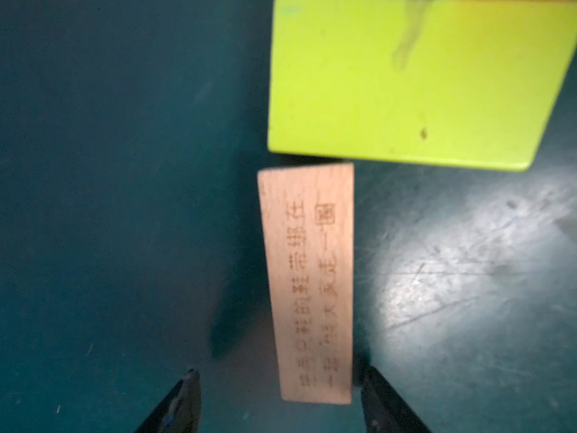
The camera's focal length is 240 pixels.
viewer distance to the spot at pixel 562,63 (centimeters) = 4.8
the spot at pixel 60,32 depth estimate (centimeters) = 6.8
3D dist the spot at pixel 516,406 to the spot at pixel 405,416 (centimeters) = 6.0
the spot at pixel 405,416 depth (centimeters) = 6.6
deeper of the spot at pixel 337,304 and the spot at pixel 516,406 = spot at pixel 516,406
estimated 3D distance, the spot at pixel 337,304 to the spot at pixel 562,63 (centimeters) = 6.7
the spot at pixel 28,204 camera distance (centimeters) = 8.6
